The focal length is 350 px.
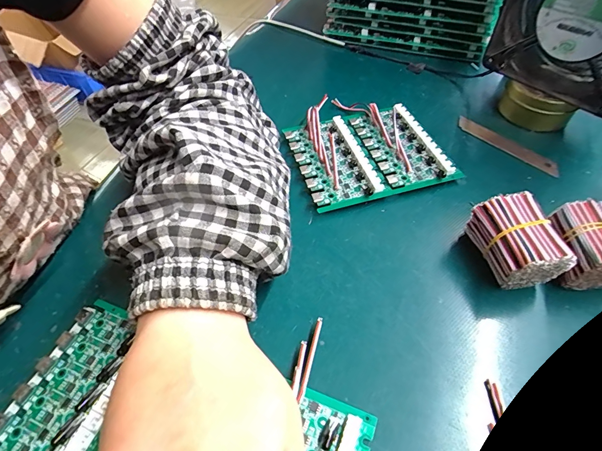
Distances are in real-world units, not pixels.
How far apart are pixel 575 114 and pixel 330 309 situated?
0.27 metres

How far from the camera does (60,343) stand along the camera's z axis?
0.21 m

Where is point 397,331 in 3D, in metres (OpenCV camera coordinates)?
(0.060, 0.065, 0.217)

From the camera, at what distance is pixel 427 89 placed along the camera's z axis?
15.03 inches

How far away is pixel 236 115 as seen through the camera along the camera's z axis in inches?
9.81

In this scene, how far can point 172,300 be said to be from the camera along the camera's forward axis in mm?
164

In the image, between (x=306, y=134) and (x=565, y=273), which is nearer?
(x=565, y=273)

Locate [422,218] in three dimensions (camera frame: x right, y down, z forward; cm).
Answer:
(9.3, -0.6, 26.8)

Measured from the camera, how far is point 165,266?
174 millimetres

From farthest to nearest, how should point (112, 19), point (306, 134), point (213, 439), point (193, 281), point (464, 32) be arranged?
point (464, 32) → point (306, 134) → point (112, 19) → point (193, 281) → point (213, 439)

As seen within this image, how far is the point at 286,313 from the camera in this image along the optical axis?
0.741ft

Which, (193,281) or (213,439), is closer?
(213,439)

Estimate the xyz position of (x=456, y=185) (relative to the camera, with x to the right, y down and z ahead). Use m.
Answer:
(0.128, -0.033, 0.289)

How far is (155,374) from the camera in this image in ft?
0.46

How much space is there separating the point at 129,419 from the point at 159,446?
0.060ft

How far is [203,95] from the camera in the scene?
9.77 inches

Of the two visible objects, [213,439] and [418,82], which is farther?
[418,82]

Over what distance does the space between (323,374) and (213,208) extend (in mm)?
114

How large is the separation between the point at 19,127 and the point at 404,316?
23.3 cm

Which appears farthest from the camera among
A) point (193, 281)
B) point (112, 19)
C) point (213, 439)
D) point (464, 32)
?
point (464, 32)

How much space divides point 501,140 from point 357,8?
0.23 m

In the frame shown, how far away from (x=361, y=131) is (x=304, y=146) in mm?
55

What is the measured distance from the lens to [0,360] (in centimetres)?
21.0
